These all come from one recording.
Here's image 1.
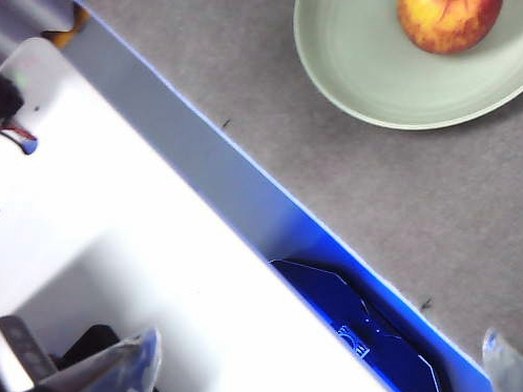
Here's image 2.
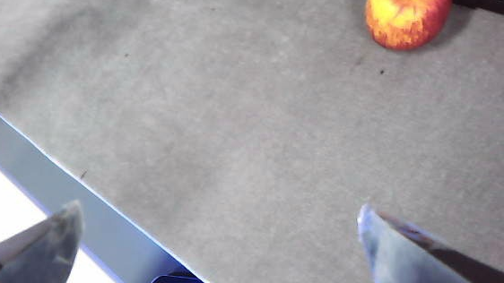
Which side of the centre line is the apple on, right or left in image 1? Right
